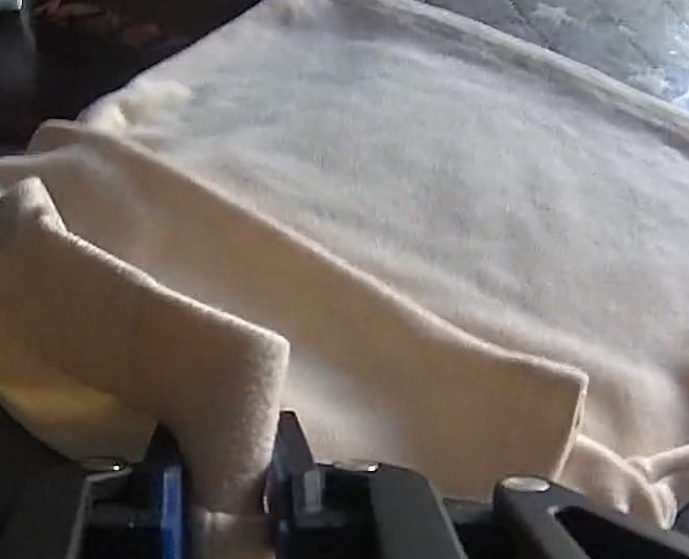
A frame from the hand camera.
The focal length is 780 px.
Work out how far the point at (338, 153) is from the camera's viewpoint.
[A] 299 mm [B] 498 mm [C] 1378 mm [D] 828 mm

[A]

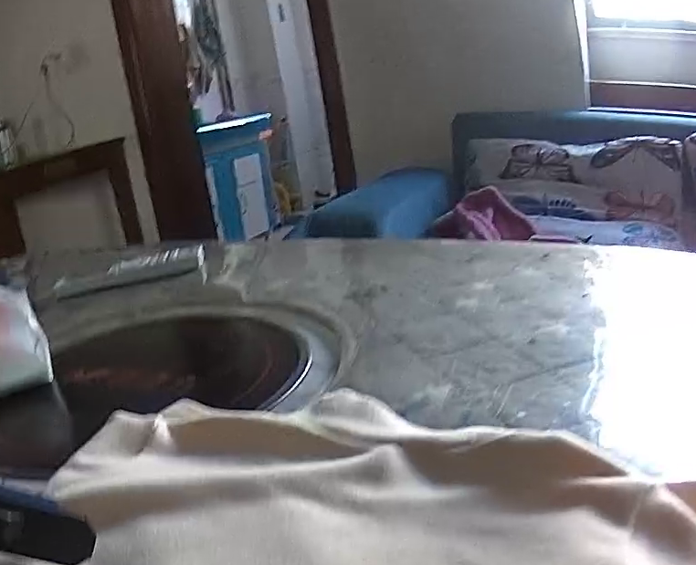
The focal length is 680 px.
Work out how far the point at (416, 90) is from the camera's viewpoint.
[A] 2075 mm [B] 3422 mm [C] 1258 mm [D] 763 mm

[A]

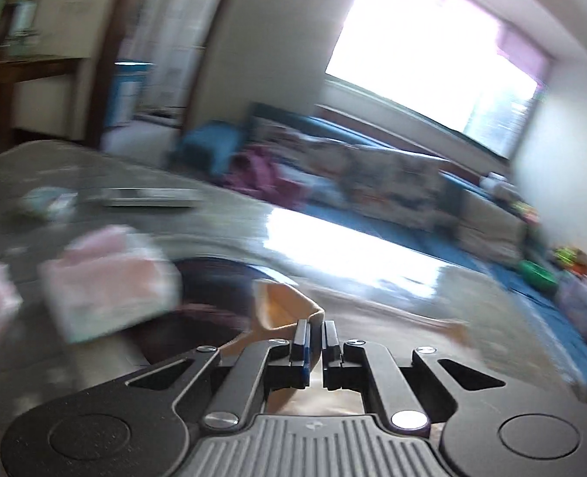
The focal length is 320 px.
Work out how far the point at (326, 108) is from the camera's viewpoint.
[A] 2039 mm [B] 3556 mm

[A]

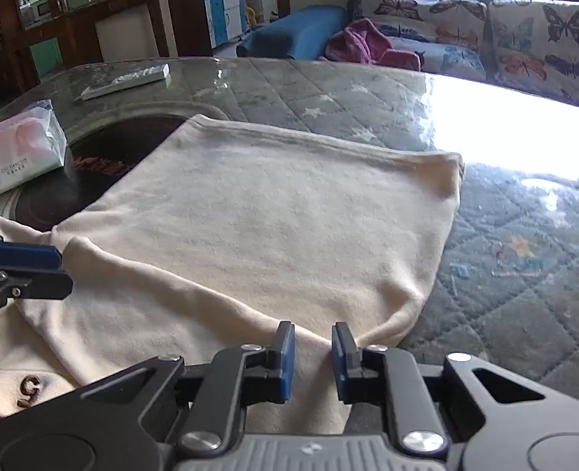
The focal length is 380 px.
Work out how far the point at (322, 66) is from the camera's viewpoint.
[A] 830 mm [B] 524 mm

[B]

